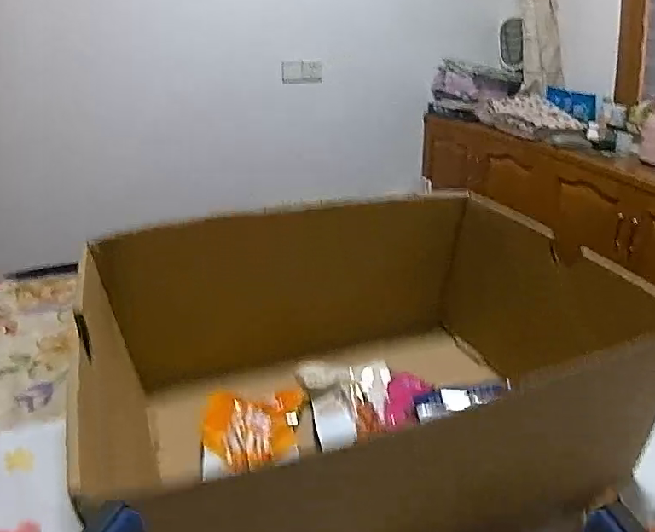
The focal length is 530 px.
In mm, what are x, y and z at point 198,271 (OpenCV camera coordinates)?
(-92, 2, 365)

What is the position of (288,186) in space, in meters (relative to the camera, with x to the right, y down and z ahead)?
(-0.169, -0.348, 2.259)

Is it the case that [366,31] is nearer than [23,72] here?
No

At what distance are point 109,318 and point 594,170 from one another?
1580mm

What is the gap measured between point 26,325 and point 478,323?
0.996 meters

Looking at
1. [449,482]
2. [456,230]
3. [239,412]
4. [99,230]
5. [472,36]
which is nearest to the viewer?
[449,482]

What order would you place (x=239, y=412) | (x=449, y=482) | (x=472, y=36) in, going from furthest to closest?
(x=472, y=36) → (x=239, y=412) → (x=449, y=482)

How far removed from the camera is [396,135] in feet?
7.752

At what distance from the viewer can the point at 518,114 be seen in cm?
185.5

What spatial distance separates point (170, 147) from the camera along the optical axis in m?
1.986

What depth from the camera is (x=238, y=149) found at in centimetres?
210.3

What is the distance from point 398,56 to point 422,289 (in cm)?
202.2

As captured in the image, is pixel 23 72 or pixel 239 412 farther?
pixel 23 72

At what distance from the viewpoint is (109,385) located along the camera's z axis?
0.247 meters

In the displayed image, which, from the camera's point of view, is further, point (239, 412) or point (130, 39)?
point (130, 39)

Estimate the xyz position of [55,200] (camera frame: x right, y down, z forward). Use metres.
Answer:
(-1.063, -0.293, 1.860)

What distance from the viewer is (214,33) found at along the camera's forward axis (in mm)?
1875

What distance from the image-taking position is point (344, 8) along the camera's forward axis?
6.658 ft

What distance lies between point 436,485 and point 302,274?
0.233m

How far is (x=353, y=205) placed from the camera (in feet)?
1.294

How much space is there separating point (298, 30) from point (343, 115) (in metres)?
0.433

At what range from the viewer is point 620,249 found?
57.15 inches

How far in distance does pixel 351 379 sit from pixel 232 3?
1.903 meters
